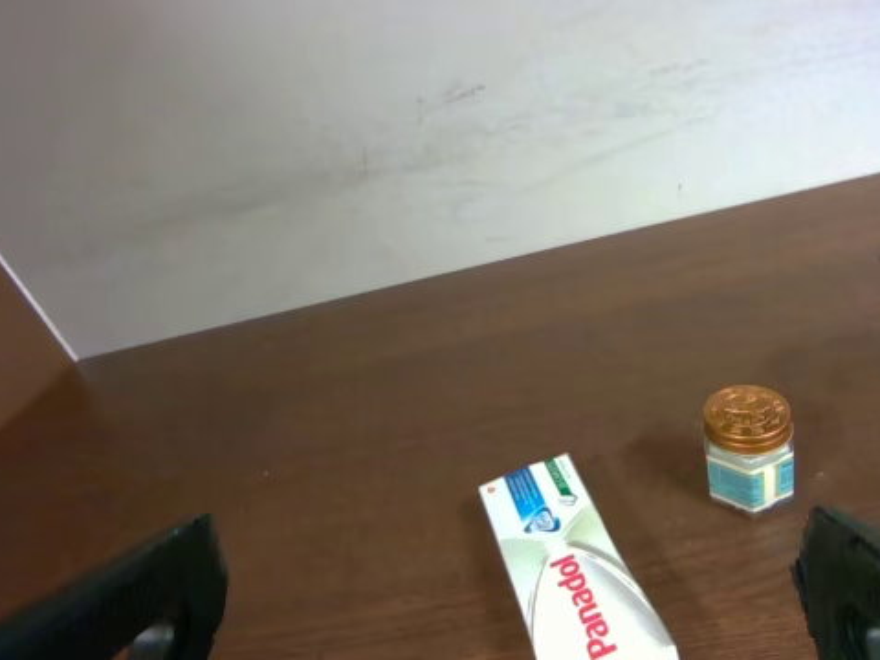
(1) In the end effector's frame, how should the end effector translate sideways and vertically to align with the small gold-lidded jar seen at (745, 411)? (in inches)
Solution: Move 4.2 in right and 3.3 in down.
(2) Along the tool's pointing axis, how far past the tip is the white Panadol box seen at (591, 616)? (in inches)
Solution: Looks like 3.5 in.
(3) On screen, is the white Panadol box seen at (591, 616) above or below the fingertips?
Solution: In the photo, the white Panadol box seen at (591, 616) is below the fingertips.
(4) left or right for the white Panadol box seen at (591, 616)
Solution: Right, I think.
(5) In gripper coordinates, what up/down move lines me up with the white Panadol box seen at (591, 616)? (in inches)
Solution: Shift 5.2 in down.
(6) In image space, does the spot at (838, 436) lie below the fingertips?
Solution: No.
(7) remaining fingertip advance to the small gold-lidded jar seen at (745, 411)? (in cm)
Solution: About 16.2 cm.
